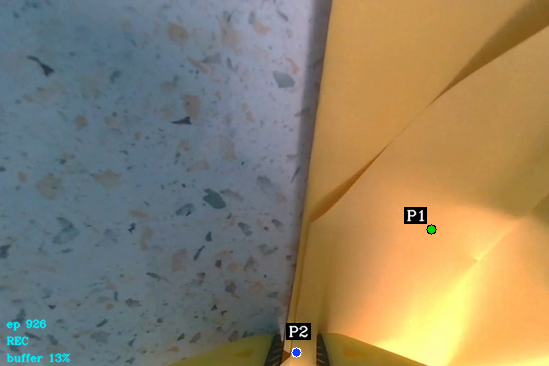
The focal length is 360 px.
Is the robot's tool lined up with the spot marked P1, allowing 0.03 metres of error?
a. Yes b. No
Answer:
b
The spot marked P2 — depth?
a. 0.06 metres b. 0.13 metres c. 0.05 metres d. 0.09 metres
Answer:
d
